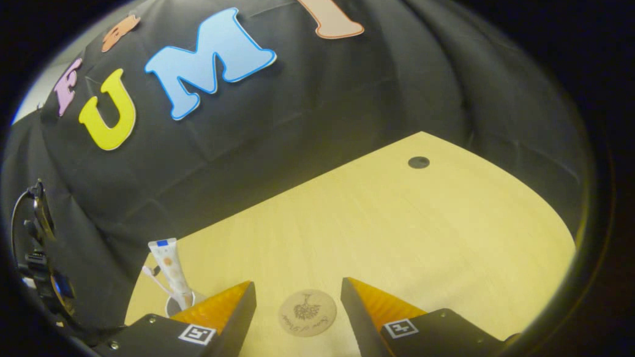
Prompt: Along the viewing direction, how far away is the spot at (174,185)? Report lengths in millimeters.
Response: roughly 554 millimeters

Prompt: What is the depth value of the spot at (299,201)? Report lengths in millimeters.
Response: roughly 518 millimeters

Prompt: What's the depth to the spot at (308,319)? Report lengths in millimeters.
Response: roughly 216 millimeters

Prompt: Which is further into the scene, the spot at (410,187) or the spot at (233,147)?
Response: the spot at (233,147)

